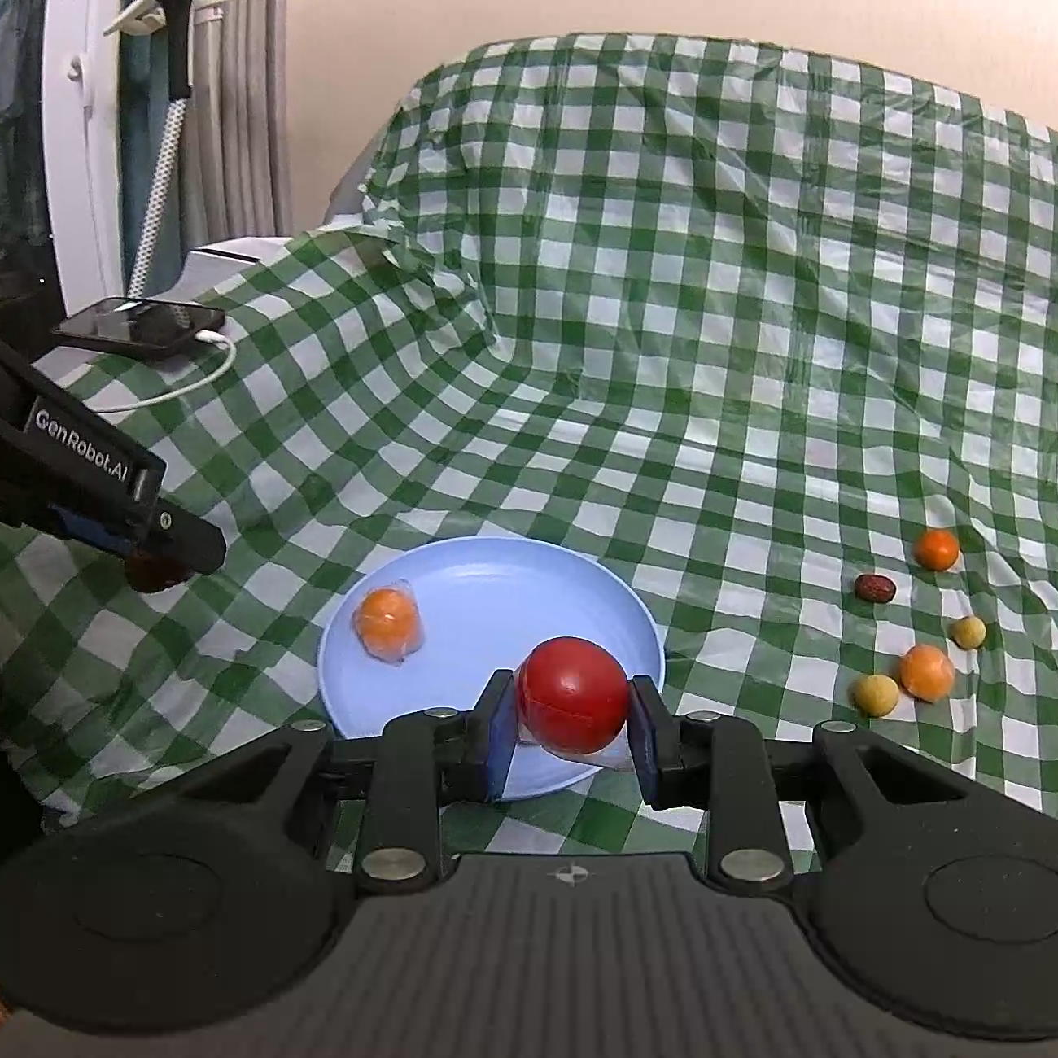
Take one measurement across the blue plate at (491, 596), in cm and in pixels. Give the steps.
Physical span ≈ 19.5 cm
Edges: (319, 651), (640, 600)
Span in pixels = sqrt((640 - 319)^2 + (651 - 600)^2) = 325 px
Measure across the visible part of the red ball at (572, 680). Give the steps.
Physical span ≈ 2.6 cm
Edges: (572, 637), (572, 753)
Span in pixels = 753 - 637 = 116 px
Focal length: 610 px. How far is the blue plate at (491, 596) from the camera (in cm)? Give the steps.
Depth = focal length * physical span / span in pixels = 610 * 19.5 / 325 = 36.6 cm
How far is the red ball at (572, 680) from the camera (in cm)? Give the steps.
Depth = focal length * physical span / span in pixels = 610 * 2.6 / 116 = 13.7 cm
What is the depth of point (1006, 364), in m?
0.509
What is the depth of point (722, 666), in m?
0.368
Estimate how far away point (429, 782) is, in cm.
7.5
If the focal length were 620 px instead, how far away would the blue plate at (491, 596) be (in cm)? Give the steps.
Depth = focal length * physical span / span in pixels = 620 * 19.5 / 325 = 37.2 cm
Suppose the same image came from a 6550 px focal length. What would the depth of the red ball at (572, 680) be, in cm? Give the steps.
Depth = focal length * physical span / span in pixels = 6550 * 2.6 / 116 = 146.8 cm
